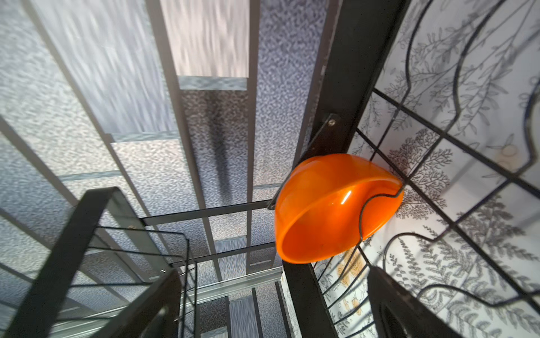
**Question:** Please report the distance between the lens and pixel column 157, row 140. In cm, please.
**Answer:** It's 25.8 cm away.

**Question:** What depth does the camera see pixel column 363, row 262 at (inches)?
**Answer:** 9.0 in.

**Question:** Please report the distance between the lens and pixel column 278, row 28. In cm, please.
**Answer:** Roughly 20.8 cm.

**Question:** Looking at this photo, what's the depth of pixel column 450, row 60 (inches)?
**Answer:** Pixel column 450, row 60 sits about 4.7 in away.

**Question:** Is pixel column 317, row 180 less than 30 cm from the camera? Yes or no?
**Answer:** Yes.

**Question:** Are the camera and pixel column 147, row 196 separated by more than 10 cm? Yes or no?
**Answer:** Yes.

